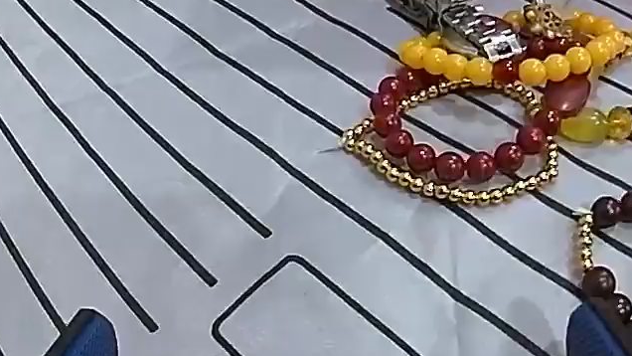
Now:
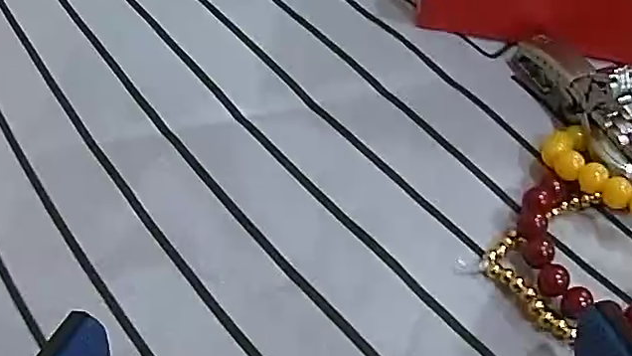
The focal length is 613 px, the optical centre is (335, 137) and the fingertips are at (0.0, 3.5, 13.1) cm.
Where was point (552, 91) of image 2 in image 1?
[421, 12]
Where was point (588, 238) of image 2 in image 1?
[447, 116]
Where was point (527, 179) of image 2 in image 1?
[392, 79]
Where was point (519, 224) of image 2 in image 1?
[372, 106]
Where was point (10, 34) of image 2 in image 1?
out of view
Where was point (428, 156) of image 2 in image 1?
[306, 74]
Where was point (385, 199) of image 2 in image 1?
[268, 108]
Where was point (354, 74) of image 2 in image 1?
[251, 27]
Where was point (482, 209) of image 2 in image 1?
[348, 104]
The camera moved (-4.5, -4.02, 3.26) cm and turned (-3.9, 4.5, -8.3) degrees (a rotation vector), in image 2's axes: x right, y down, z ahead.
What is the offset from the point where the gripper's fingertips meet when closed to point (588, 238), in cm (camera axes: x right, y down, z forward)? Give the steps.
Same point in image 1: (447, 116)
Lens distortion: too large to triangulate
Depth ≈ 14.6 cm
Right of the camera ≈ 6.5 cm
Down from the camera ≈ 2.6 cm
Offset = (right, down, depth) − fingertips = (6.5, 2.6, 14.6) − (0.0, 3.5, 13.1) = (6.5, -0.9, 1.5) cm
Between the fingers? no
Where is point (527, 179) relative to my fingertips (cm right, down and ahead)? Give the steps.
Same point in image 1: (392, 79)
Lens distortion: small
Without the rotation = (392, 79) rotated by (3.9, -4.5, 8.3) degrees = (355, 42)
Disparity in x = 355 − 527 = -172 px
Pixels from centre = 355 − 335 = 20 px
Depth = (focal length × move right − pixels from centre × move ahead) ÷ disparity = (613 × (-4.5) − 20 × 3.26) ÷ (-172) = (-2758.5 − 65.2) ÷ (-172) = -2823.7 ÷ (-172) = 16.4 cm
Right of the camera = (x − centre x) × depth ÷ focal length = (527 − 335) × 16.4 ÷ 613 = 5.1 cm
Down from the camera = (y − centre y) × depth ÷ focal length = (179 − 137) × 16.4 ÷ 613 = 1.1 cm
Offset = (right, down, depth) − fingertips = (5.1, 1.1, 16.4) − (0.0, 3.5, 13.1) = (5.1, -2.4, 3.3) cm
Between the fingers? no
